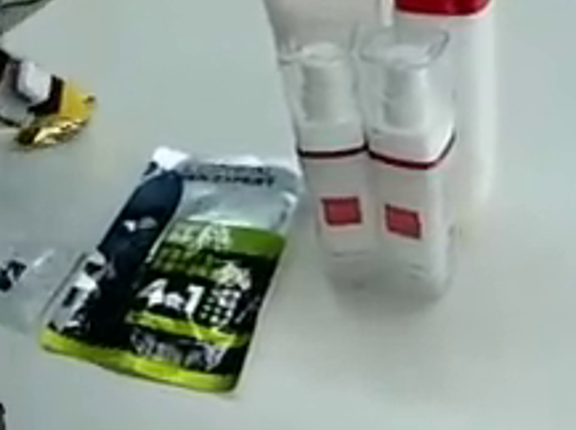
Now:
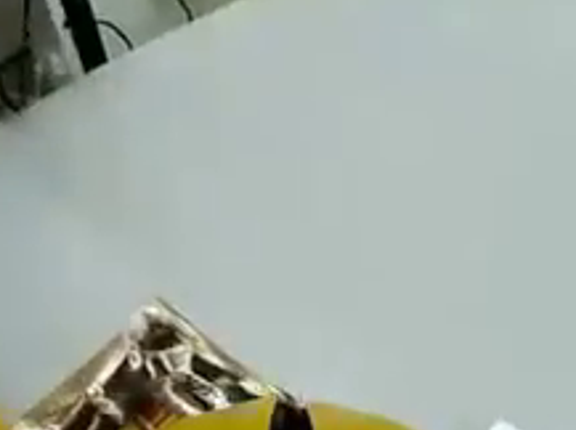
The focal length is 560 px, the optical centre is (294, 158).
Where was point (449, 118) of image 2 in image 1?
[153, 44]
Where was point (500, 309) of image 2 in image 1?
[165, 116]
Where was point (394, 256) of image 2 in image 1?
[113, 112]
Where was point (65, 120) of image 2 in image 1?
out of view
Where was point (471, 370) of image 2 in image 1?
[147, 142]
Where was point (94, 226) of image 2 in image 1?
out of view
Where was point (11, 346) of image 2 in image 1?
out of view
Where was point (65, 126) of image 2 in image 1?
out of view
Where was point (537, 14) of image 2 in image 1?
out of view
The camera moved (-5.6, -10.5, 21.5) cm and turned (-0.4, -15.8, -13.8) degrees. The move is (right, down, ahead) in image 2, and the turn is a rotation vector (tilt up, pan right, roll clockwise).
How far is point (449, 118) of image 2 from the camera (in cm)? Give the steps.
Same point in image 1: (153, 44)
Lens distortion: too large to triangulate
Depth ≈ 33.6 cm
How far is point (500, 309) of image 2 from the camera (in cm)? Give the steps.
Same point in image 1: (165, 116)
Lens distortion: too large to triangulate
Depth ≈ 21.2 cm
